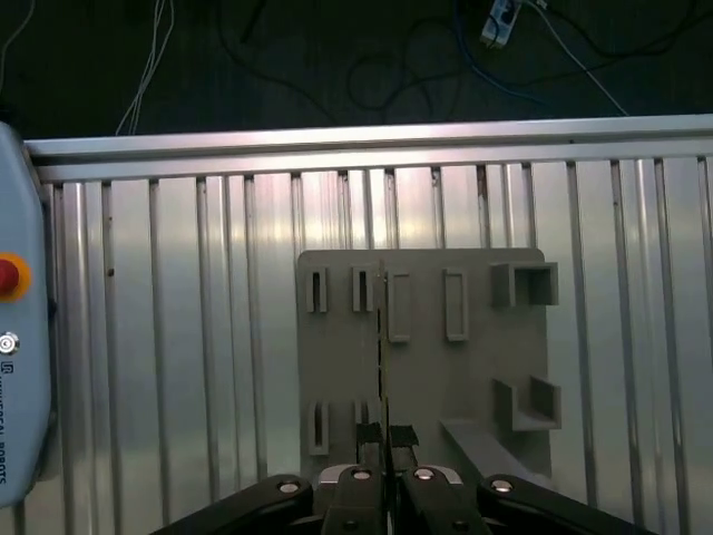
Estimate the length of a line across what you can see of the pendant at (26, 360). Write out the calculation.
Actual size: about 26.2 cm
Edges: (26, 153), (26, 494)
Size in pixels = 494 - 153 = 341 px
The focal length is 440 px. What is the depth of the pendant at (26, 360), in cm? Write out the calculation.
Distance from the camera = focal length * actual size / size in pixels = 440 * 26.2 / 341 = 33.8 cm
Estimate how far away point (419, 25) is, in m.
1.241
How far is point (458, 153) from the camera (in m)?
0.378
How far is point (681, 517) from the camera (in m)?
0.372
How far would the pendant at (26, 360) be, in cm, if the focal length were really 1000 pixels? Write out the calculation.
Distance from the camera = focal length * actual size / size in pixels = 1000 * 26.2 / 341 = 76.8 cm
